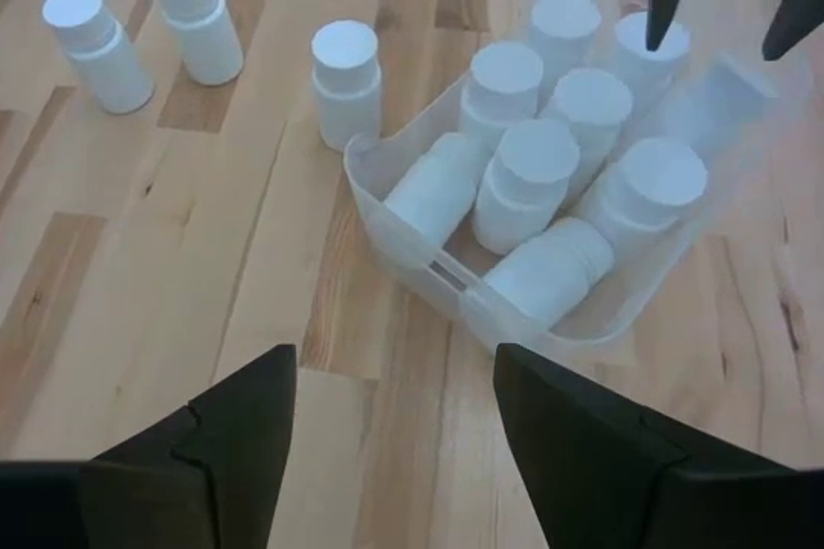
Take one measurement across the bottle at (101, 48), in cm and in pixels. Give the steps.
True span ~ 3.9 cm
Edges: (73, 67), (126, 33)
Span in the image = sqrt((126 - 73)**2 + (67 - 33)**2) = 63 px
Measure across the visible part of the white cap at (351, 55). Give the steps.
True span ~ 3.3 cm
Edges: (313, 58), (376, 54)
Span in the image = sqrt((376 - 313)**2 + (58 - 54)**2) = 63 px
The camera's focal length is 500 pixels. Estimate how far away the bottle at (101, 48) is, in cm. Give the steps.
Distance from the camera = focal length * true span / span in the image = 500 * 3.9 / 63 = 31.0 cm
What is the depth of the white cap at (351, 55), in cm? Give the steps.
Distance from the camera = focal length * true span / span in the image = 500 * 3.3 / 63 = 26.2 cm
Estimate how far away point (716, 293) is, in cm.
27.0
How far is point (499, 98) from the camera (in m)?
0.245
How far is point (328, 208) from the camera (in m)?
0.304
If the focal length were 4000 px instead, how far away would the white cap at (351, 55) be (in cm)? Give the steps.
Distance from the camera = focal length * true span / span in the image = 4000 * 3.3 / 63 = 209.5 cm
